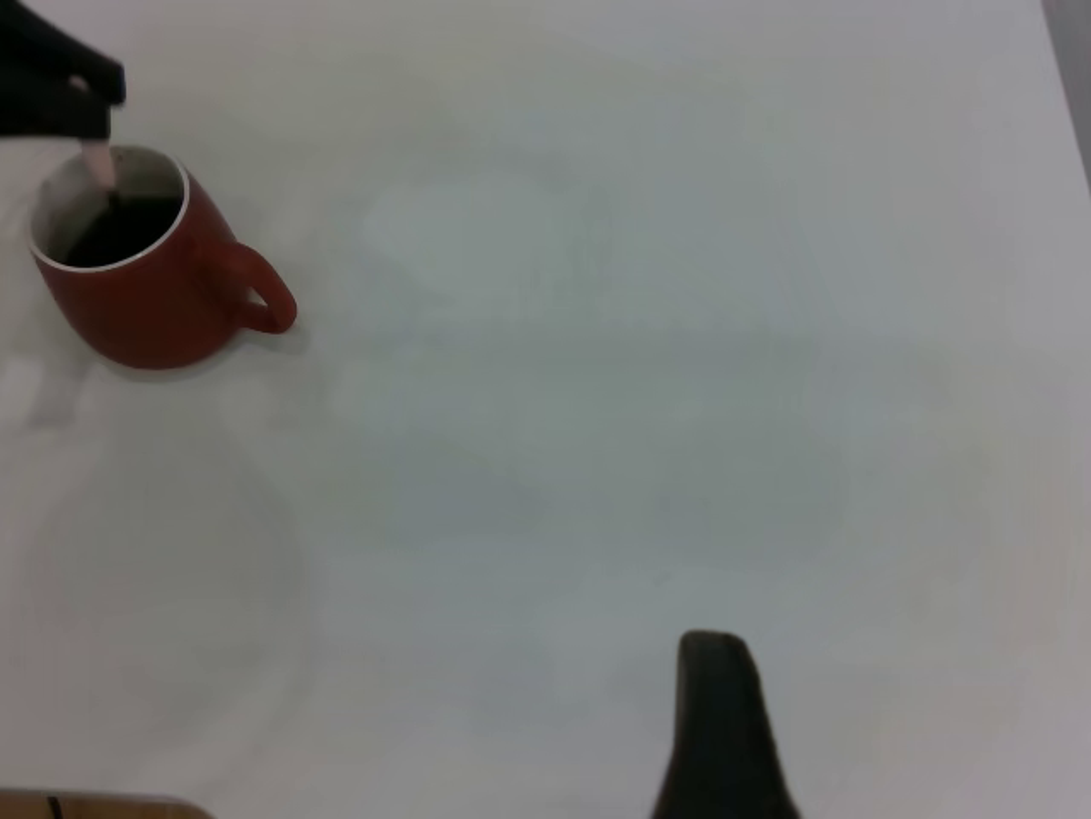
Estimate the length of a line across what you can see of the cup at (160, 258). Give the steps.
Physical span ≈ 9.7 cm
Edge pixels: (77, 332), (215, 210)
Apparent span = √((215 − 77)² + (332 − 210)²) = 184 px
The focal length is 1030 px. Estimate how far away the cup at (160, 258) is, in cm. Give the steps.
Distance = focal length × physical span ÷ apparent span = 1030 × 9.7 ÷ 184 = 54.3 cm
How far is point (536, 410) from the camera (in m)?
0.56
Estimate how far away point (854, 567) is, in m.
0.51
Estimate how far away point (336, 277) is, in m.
0.60
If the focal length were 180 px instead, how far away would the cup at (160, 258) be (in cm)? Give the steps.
Distance = focal length × physical span ÷ apparent span = 180 × 9.7 ÷ 184 = 9.5 cm
